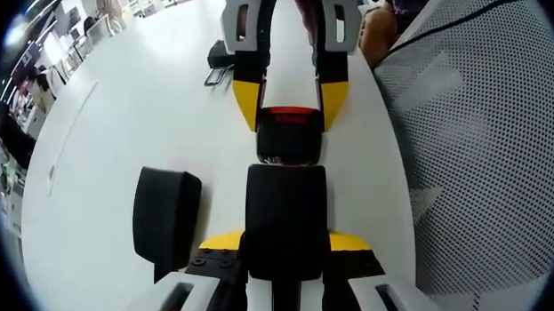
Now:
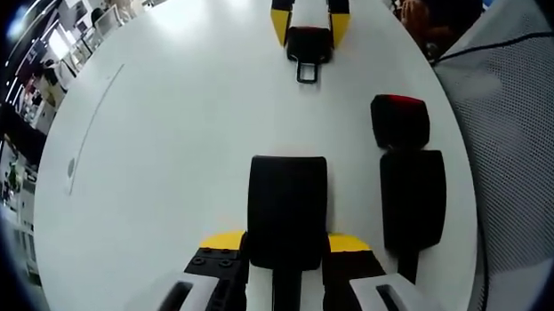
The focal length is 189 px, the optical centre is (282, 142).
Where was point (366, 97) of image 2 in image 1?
hidden
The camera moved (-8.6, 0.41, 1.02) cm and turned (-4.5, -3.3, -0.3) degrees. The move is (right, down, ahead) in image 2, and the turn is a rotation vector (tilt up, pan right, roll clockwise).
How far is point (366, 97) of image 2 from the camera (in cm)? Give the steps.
Same point in image 1: hidden, so can't triangulate
Depth by eye ≈ 17.4 cm
